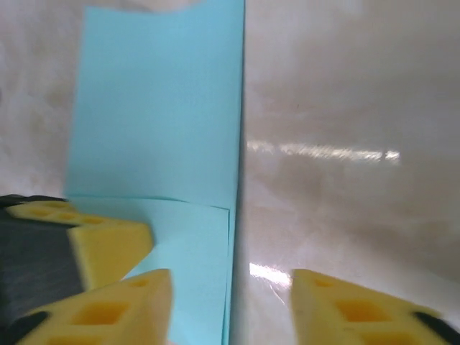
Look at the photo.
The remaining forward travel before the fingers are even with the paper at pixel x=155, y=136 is 9 cm.
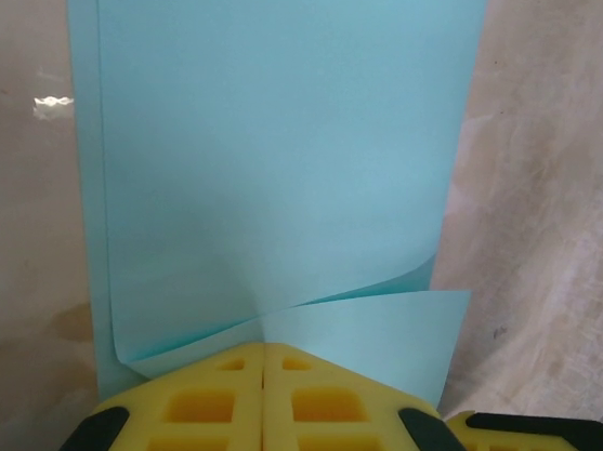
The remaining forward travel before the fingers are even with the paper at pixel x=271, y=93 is 1 cm.
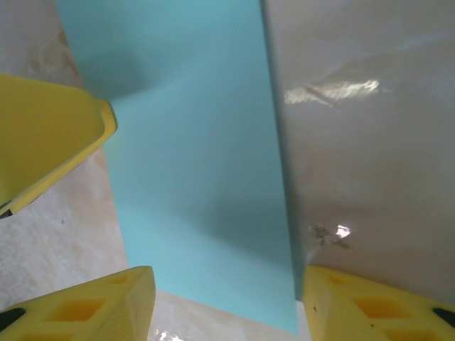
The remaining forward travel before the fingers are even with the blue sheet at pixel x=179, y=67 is 4 cm.
